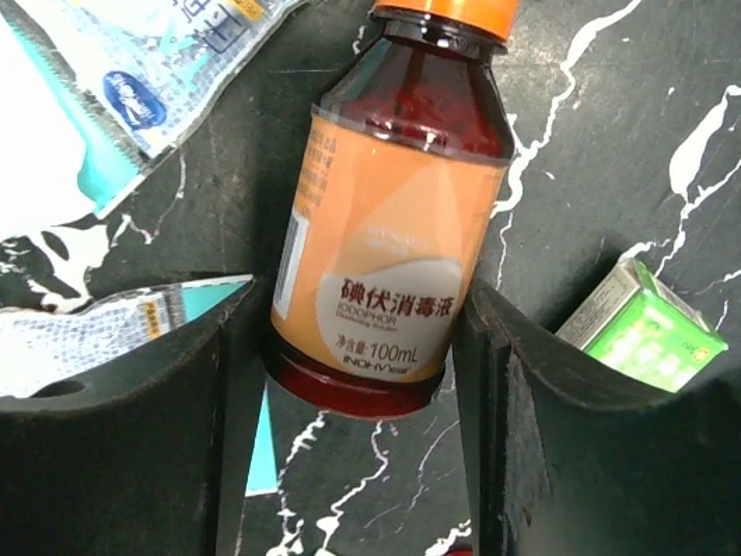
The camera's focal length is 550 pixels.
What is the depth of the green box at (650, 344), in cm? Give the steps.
True size ≈ 3.4 cm
Edges: (593, 293), (689, 379)
Size in the image = √((689 - 593)² + (379 - 293)²) = 129 px
Distance = focal length × true size / size in the image = 550 × 3.4 / 129 = 14.5 cm
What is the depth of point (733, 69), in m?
0.14
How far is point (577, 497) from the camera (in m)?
0.06
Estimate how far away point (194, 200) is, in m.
0.15
